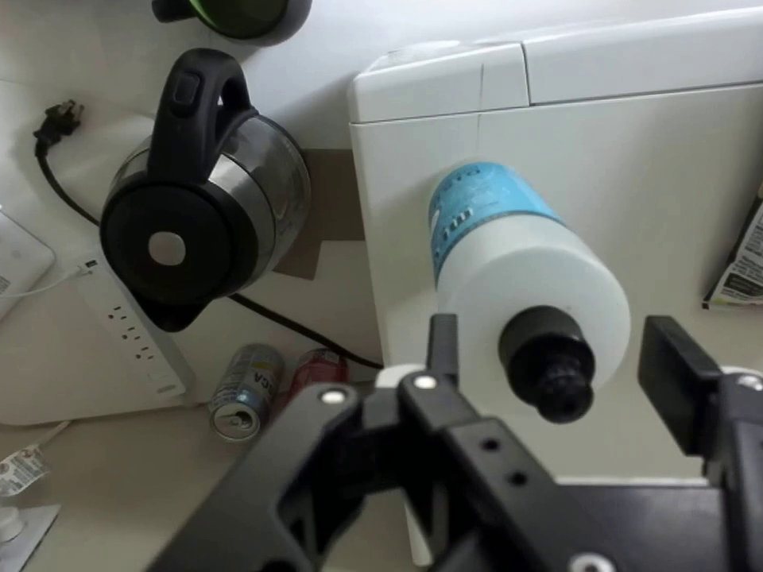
If a grasp were aimed at the exact centre of this view, on which side of the gripper would the bottle near (528, 288) be, right or left?
right
If the camera pans right, will the black cap near (546, 354) drift toward the middle of the frame?
yes
